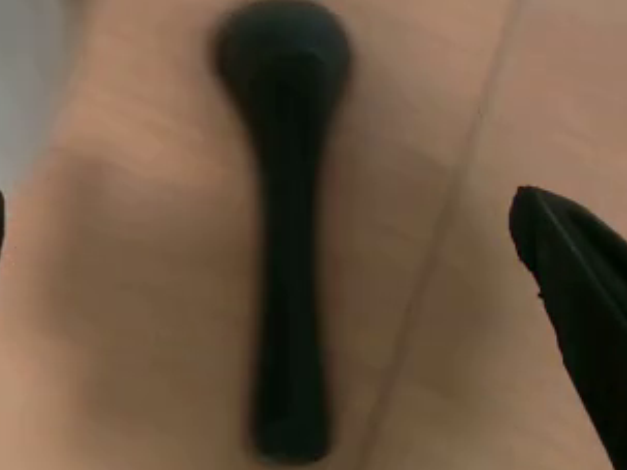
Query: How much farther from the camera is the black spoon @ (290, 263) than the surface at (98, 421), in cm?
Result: 2.3 centimetres, approximately.
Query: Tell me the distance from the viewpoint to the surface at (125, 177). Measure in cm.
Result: Maybe 18.2 centimetres.
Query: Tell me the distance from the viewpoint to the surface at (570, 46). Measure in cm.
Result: Maybe 22.7 centimetres.
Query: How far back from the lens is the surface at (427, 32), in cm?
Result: 22.1 centimetres.
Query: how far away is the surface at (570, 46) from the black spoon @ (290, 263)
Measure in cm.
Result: I'd say 12.2 centimetres.
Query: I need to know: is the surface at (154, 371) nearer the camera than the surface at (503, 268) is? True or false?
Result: true
